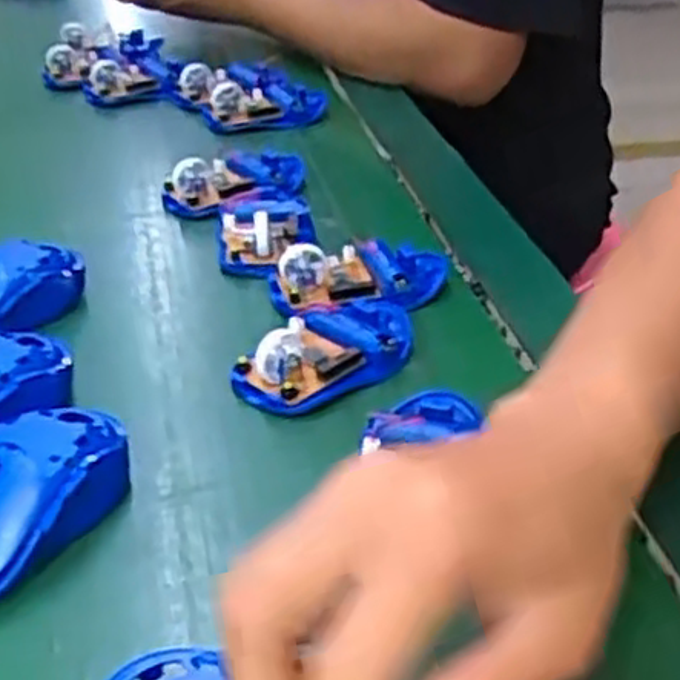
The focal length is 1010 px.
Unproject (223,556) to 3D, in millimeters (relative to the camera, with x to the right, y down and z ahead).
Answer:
(-45, 83, 390)

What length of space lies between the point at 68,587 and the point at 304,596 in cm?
15.5

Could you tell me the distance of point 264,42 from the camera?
95.4cm

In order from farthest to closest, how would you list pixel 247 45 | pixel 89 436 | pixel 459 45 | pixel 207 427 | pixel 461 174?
pixel 247 45
pixel 459 45
pixel 461 174
pixel 207 427
pixel 89 436

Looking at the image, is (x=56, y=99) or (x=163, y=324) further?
(x=56, y=99)

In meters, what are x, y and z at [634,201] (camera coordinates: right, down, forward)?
(0.682, -0.320, 2.330)

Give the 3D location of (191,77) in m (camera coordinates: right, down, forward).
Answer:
(-0.117, -0.207, 0.806)

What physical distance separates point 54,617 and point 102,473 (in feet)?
0.202

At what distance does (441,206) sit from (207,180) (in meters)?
0.151

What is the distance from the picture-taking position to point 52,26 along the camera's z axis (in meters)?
1.029

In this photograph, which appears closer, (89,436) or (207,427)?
(89,436)

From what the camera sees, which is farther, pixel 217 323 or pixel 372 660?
pixel 217 323

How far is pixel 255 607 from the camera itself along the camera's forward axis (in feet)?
0.810

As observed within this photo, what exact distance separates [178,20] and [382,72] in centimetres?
23.5

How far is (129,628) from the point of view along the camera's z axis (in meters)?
0.358

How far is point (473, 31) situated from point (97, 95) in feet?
0.998

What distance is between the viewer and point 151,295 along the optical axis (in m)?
0.547

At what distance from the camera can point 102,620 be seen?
0.359m

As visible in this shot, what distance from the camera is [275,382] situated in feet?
1.541

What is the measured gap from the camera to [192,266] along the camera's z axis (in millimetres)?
597

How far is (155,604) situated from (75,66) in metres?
0.600

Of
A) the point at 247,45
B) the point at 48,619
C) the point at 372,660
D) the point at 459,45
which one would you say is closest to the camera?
the point at 372,660

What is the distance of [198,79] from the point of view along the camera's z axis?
0.809 m
